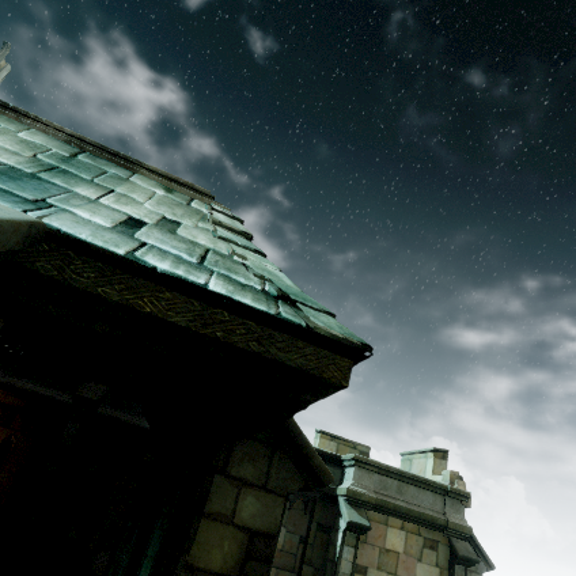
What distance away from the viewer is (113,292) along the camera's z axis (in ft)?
7.55

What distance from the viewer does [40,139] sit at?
3.54 m

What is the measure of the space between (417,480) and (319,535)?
11.4 ft

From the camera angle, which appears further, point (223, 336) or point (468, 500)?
point (468, 500)

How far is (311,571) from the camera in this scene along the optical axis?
12.7m

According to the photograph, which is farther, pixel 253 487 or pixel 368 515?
pixel 368 515

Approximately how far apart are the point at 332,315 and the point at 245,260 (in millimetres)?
809

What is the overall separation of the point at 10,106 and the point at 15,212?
239cm

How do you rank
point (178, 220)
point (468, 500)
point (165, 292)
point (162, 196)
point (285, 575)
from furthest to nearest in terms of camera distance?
point (468, 500) > point (285, 575) > point (162, 196) > point (178, 220) > point (165, 292)

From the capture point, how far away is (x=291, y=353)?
248cm

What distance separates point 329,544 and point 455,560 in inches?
150

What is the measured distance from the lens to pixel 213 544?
3679mm

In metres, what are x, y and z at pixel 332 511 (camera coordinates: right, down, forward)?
(1.39, 6.99, 13.58)

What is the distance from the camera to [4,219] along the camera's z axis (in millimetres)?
1911

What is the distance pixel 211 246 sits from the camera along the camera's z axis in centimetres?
316

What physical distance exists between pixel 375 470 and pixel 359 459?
2.11ft

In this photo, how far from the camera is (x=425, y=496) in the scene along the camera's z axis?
44.8 feet

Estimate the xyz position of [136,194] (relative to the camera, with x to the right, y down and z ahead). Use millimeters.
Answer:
(-1171, -721, 3416)

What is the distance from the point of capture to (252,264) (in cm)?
312

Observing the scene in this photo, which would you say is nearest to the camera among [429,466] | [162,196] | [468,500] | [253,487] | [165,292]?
[165,292]

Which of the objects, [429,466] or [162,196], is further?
[429,466]

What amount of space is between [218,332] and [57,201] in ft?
4.25

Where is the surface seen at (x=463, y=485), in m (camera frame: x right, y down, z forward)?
(5.94, 6.66, 14.45)
